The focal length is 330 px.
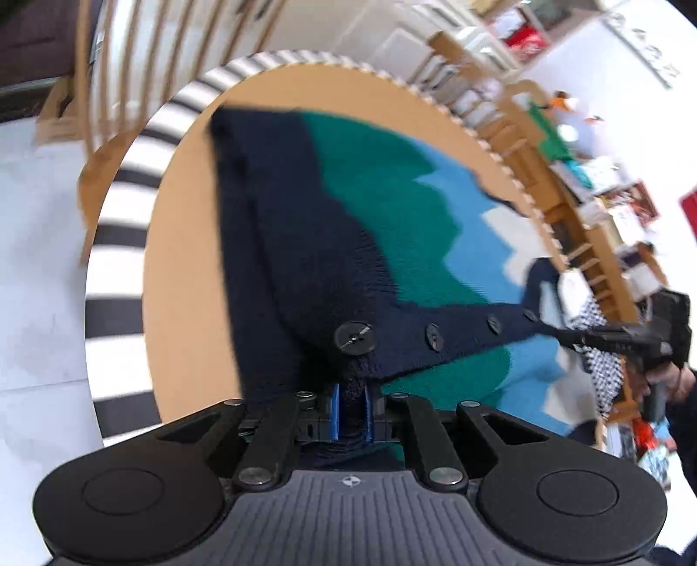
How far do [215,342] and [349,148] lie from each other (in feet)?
0.630

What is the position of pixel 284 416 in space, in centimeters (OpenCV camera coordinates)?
(-1.9, 3.1, 8.5)

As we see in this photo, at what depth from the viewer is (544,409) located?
1.028ft

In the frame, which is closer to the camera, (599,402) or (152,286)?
(152,286)

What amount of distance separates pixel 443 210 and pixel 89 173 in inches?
21.68

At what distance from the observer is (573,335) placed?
1.148 ft

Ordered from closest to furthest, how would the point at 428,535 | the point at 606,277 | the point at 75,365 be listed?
the point at 428,535 < the point at 75,365 < the point at 606,277

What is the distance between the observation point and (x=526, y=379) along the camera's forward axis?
0.296 meters

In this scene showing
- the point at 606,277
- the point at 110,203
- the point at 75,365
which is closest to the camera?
the point at 110,203

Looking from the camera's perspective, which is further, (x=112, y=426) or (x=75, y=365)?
(x=75, y=365)

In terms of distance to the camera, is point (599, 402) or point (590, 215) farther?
point (590, 215)

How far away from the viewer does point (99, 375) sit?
108 millimetres

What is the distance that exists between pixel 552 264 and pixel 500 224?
0.169 m

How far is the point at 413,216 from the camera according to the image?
26.9 centimetres

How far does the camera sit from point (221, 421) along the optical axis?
81 mm

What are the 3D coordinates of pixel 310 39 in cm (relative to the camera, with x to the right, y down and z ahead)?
(-14.0, -90.1, 84.9)

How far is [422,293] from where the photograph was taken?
0.239 metres

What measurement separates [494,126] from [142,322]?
1.313 metres

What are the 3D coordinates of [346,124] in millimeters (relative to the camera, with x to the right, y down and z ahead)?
(-5, -156, 258)

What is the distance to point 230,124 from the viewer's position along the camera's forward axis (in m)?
0.192

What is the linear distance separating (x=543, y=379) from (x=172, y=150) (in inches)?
16.42

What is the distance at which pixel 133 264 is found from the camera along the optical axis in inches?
5.33

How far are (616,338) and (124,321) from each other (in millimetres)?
474
